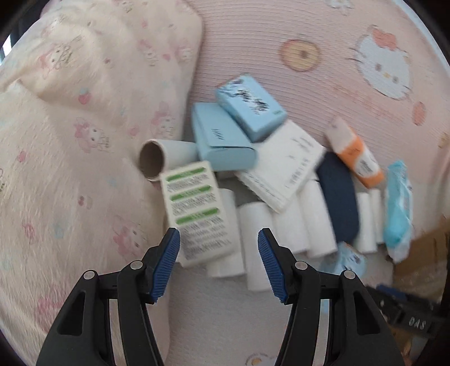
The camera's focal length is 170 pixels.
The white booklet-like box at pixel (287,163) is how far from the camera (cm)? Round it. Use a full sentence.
Along the camera's viewing axis, the white booklet-like box at pixel (287,163) is 20 cm out.
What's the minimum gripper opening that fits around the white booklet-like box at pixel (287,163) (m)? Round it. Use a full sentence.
The real-world width of the white booklet-like box at pixel (287,163) is close to 0.08 m.
